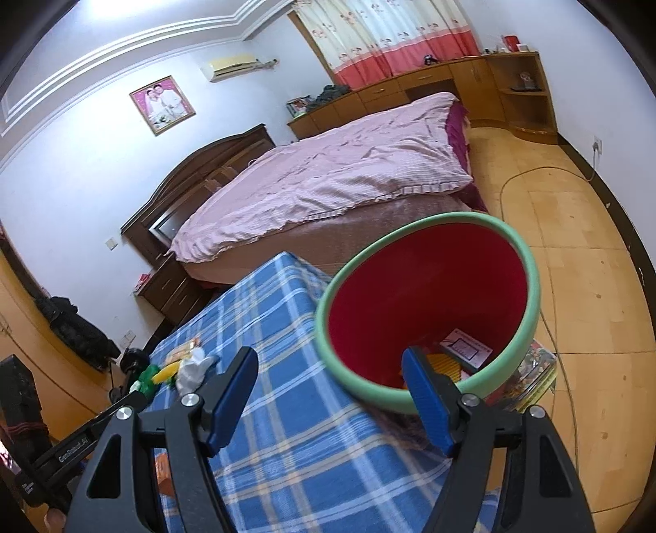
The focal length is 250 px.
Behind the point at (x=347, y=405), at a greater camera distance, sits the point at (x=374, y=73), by 1.94 meters.
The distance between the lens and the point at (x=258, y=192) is 1.55 meters.
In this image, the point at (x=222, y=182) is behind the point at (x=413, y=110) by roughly 0.98 meters.
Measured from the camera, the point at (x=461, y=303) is 0.38 meters away.
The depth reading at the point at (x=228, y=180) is 2.28 meters.
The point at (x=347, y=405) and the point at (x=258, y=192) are 1.60 meters apart.
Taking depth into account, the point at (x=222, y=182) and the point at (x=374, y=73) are 2.18 meters apart.
